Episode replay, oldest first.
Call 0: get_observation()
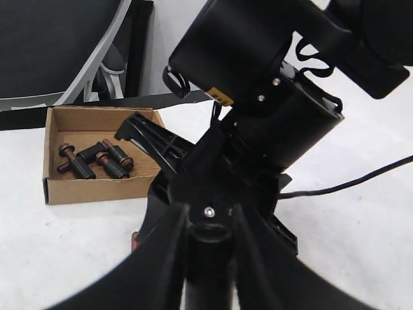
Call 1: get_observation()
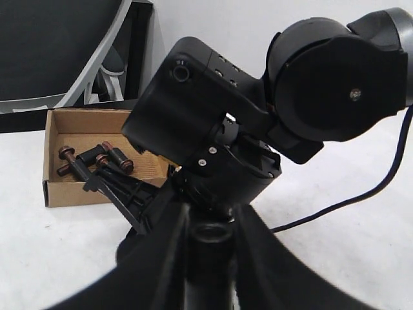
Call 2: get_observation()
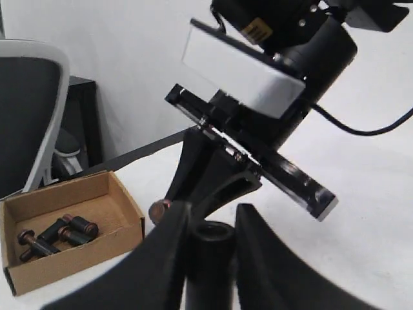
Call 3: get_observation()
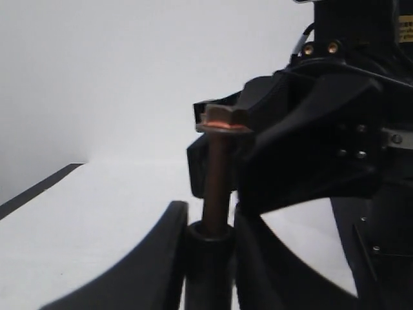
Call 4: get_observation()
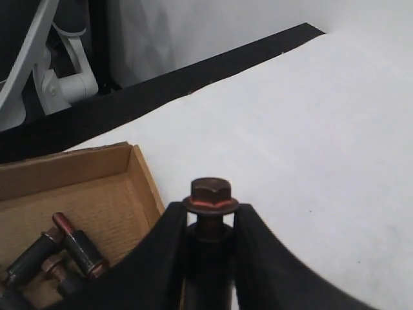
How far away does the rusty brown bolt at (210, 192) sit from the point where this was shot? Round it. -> 0.11 metres
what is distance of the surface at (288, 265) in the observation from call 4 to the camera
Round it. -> 0.08 metres
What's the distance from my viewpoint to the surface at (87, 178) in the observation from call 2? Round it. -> 0.52 metres
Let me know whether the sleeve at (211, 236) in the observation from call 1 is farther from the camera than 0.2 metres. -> no
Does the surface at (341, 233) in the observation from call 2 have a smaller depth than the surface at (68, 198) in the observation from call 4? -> no
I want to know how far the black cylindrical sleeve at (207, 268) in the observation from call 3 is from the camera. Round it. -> 0.10 metres
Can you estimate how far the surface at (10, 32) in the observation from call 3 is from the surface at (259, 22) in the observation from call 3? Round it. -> 0.56 metres
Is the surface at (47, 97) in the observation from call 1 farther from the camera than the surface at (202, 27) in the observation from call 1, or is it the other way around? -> the surface at (202, 27) in the observation from call 1
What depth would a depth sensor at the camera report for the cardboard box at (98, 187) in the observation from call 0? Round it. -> 0.37 metres
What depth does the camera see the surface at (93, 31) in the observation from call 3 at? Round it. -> 0.72 metres
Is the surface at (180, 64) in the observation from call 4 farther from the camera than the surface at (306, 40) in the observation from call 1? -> yes
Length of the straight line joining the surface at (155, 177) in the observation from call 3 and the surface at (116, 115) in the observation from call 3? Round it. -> 0.18 metres
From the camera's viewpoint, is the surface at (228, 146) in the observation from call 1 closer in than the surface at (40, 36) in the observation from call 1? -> yes
